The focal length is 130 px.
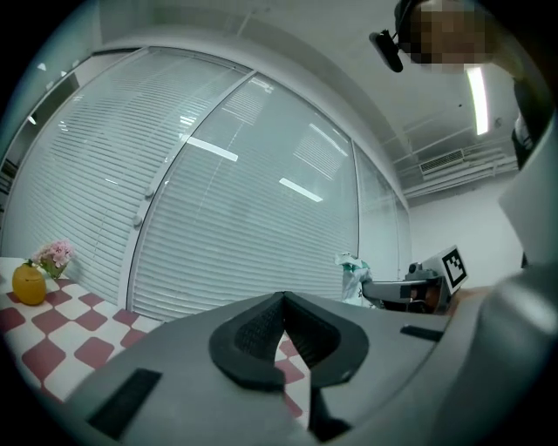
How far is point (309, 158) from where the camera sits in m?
0.728

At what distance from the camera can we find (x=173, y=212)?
372 mm

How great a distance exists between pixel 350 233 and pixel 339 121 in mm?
1137

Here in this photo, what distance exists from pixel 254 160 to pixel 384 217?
1412 mm

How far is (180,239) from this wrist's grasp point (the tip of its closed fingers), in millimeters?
428

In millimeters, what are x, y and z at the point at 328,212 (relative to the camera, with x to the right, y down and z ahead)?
(271, -68, 720)

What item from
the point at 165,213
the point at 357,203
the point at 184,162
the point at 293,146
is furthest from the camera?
the point at 357,203

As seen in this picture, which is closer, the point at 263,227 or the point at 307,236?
the point at 263,227

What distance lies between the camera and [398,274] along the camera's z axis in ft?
4.040

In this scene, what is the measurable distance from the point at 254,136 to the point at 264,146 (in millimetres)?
77

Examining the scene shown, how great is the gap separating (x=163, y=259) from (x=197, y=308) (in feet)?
0.649

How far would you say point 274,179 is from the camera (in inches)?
23.06

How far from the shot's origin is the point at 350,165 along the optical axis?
3.192 ft

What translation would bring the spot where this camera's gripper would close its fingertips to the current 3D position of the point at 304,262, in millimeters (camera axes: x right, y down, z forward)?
(103, 124, 475)

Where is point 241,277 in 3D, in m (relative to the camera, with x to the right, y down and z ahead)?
(-0.139, 0.193, 0.445)

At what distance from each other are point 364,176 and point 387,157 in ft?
5.210

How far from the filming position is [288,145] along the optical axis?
66.8 cm

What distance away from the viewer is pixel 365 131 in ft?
4.869

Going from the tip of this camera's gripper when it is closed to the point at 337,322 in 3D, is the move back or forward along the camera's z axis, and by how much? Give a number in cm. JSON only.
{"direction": "back", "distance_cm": 5.1}

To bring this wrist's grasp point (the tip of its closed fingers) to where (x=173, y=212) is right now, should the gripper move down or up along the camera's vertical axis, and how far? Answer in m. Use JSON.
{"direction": "up", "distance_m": 0.094}

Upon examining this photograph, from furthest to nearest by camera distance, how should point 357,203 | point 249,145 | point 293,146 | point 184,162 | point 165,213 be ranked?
point 357,203
point 293,146
point 249,145
point 184,162
point 165,213

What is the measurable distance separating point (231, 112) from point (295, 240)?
0.721 meters

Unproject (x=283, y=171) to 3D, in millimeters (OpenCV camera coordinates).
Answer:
(16, -261, 621)

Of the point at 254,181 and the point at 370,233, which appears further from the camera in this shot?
the point at 370,233

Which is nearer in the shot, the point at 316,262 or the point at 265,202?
the point at 265,202

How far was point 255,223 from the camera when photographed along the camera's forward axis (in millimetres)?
506

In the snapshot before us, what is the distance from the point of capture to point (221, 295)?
398 millimetres
